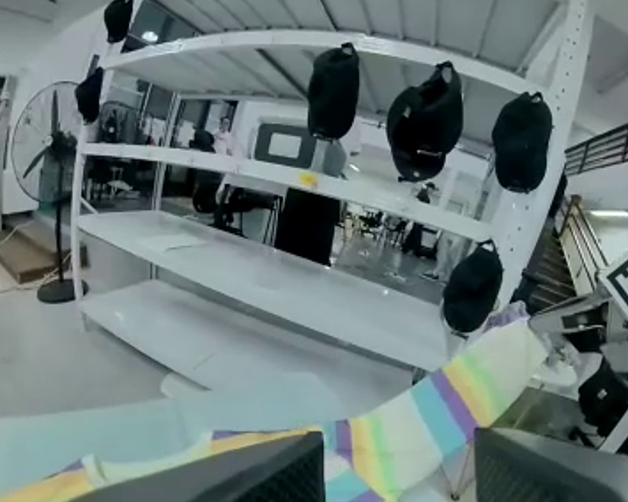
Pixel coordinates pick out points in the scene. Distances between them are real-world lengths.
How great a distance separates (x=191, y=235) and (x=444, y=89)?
1.251 m

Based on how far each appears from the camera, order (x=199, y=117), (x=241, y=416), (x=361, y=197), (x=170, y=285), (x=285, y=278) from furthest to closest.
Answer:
(x=199, y=117) > (x=170, y=285) > (x=285, y=278) > (x=361, y=197) > (x=241, y=416)

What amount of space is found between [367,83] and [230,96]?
93.4cm

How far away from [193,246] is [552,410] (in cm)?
219.3

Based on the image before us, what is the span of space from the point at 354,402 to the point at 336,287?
52.1 cm

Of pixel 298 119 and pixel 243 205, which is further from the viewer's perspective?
pixel 243 205

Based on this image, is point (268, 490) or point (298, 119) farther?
point (298, 119)

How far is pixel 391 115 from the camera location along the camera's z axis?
0.643m

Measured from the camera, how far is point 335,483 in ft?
0.847

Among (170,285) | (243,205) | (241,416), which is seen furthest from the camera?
(243,205)

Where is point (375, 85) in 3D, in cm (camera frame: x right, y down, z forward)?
(19.6, -63.2, 94.4)

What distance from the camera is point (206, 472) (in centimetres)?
5.4

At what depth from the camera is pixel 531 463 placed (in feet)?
0.128

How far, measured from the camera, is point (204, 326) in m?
1.470

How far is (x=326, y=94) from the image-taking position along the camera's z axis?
67.6 cm

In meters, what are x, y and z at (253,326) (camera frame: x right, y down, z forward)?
(-0.365, 0.428, 1.565)

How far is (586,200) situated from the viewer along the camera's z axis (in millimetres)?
3638

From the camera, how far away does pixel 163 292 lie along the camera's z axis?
1.767 m

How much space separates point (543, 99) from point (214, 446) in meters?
1.012

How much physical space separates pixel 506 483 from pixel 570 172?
21.829 feet

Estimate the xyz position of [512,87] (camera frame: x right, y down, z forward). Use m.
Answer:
(0.479, -0.470, 0.545)

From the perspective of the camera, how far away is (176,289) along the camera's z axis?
1.856 meters

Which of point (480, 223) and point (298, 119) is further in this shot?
point (298, 119)
